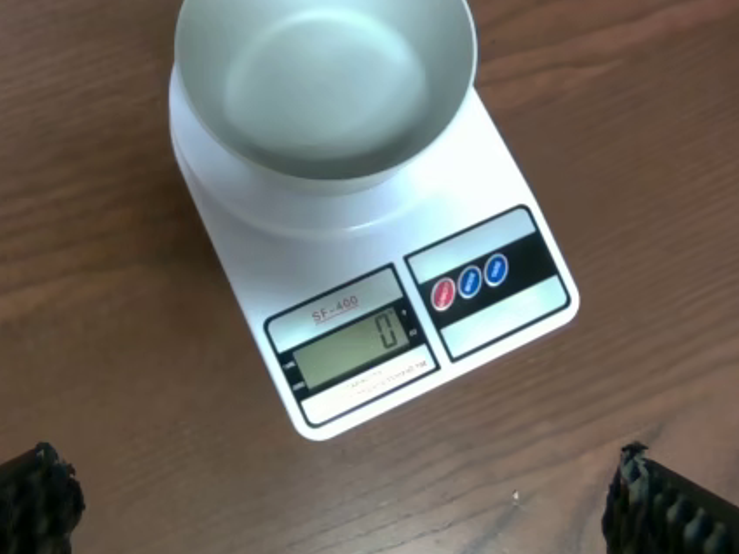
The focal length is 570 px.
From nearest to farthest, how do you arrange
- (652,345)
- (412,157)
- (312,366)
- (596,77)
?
(412,157) < (312,366) < (652,345) < (596,77)

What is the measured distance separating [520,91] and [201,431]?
0.810 ft

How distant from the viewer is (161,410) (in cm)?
26.7

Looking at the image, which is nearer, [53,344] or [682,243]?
[53,344]

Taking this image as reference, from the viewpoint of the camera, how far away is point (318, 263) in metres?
0.27

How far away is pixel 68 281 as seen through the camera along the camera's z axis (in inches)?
10.90

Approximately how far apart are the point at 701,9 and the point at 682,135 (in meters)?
0.08

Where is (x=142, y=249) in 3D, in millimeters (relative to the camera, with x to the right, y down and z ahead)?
(-116, -14, 283)

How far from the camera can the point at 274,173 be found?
21.2cm

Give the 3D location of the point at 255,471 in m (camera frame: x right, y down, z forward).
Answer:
(-0.054, 0.092, 0.264)

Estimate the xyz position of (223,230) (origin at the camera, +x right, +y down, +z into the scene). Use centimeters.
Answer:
(-6.8, -2.1, 26.3)

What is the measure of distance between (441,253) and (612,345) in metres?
0.10

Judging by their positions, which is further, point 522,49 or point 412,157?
point 522,49

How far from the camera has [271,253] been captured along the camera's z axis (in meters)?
0.26

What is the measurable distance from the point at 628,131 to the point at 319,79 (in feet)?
0.57

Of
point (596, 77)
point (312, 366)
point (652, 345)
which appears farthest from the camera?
point (596, 77)

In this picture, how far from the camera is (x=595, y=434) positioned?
28.0cm

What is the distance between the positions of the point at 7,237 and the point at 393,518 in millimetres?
237

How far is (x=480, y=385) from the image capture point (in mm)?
281

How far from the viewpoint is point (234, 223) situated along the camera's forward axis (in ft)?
0.87

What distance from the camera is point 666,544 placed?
8.2 cm

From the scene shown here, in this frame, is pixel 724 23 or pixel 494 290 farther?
pixel 724 23

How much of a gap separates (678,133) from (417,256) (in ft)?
0.56
